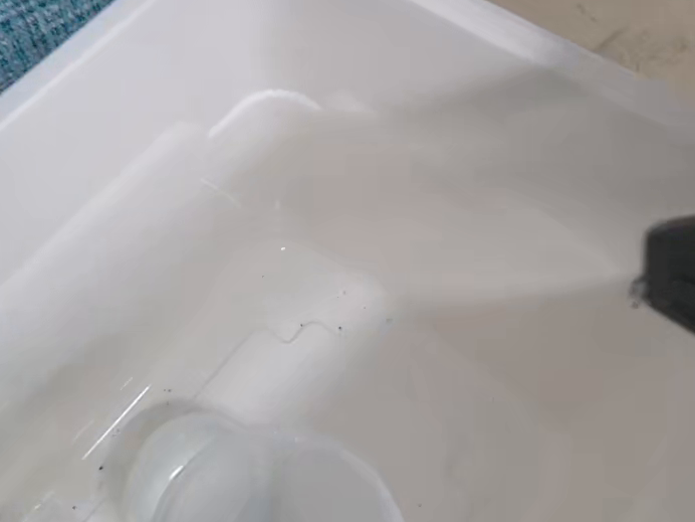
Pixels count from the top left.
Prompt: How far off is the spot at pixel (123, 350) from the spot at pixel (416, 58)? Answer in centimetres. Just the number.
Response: 18.2

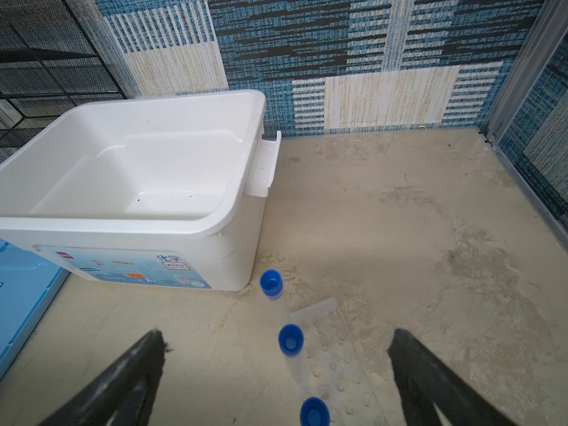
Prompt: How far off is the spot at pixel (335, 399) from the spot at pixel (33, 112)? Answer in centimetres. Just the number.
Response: 86.9

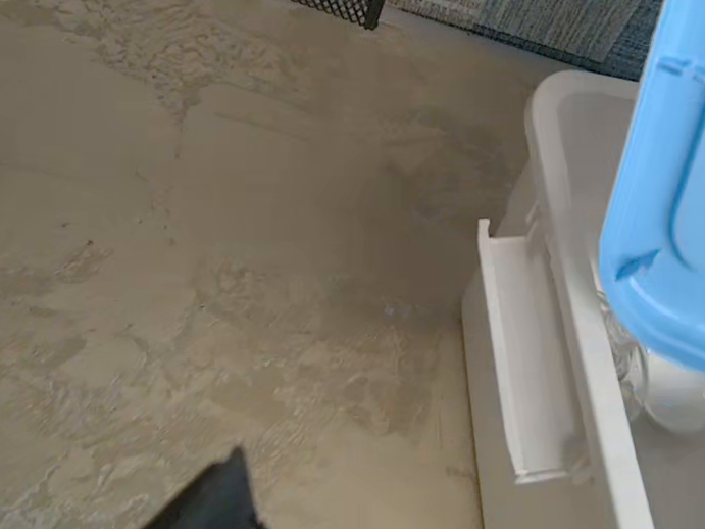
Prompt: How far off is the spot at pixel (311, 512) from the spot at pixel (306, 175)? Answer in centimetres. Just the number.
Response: 18.7

